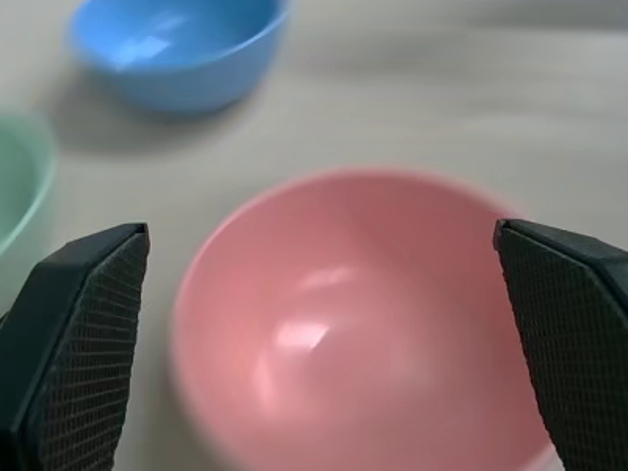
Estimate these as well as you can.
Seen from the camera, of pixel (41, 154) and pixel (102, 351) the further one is pixel (41, 154).
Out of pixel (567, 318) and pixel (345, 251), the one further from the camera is pixel (345, 251).
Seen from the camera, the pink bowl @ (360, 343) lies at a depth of 24.7cm.
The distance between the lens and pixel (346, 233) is 26.7cm.
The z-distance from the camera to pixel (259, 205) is 24.7cm.
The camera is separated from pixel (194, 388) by 19.3cm.
